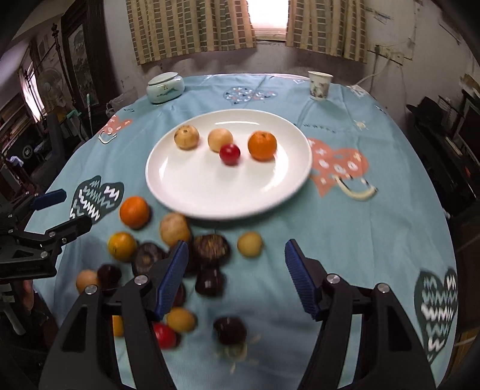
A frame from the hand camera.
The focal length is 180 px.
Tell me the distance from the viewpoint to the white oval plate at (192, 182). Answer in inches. 10.6 inches
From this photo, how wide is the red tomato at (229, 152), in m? 0.031 meters
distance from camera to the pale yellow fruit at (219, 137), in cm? 29.2 centimeters
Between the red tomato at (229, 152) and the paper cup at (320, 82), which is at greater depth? The paper cup
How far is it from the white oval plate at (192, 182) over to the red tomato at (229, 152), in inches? 2.8 inches
